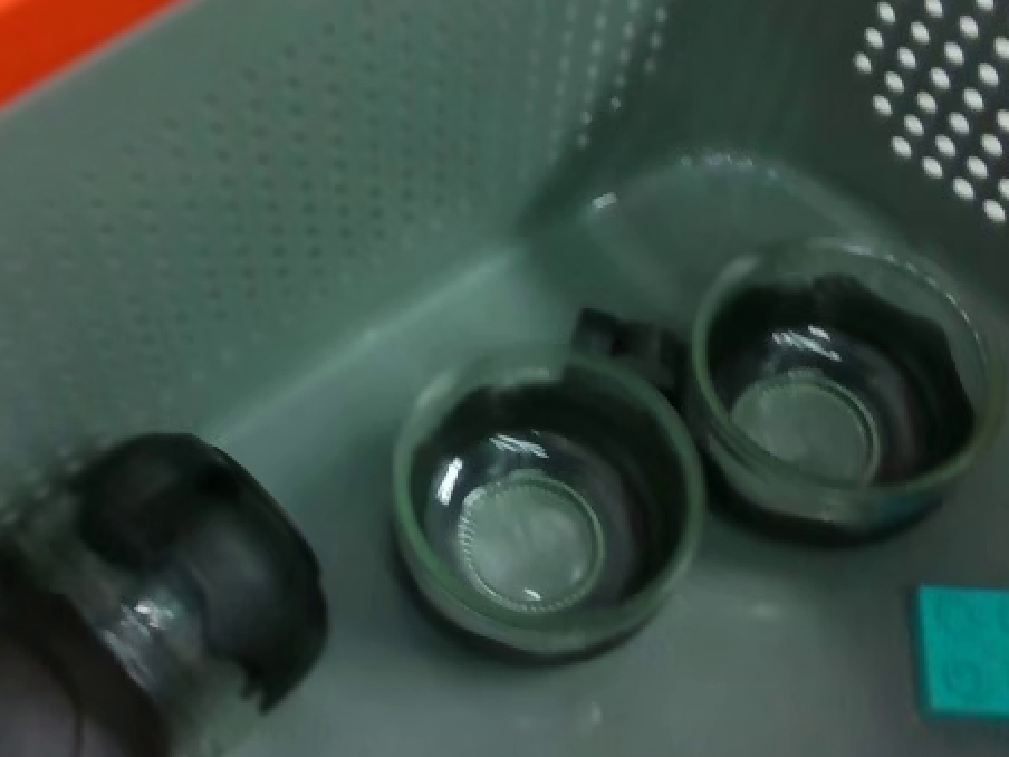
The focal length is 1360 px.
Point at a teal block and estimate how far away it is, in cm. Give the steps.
Position in the image: (983, 650)
Endpoints: (978, 588), (978, 720)
Size in pixels = 720 - 588 = 132 px
True size: about 3.2 cm
Distance = focal length * true size / size in pixels = 1360 * 3.2 / 132 = 33.0 cm
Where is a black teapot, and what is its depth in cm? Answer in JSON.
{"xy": [43, 675], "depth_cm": 30.7}
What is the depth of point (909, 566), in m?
0.358
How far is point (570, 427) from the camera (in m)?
0.360
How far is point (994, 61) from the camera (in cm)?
34.2
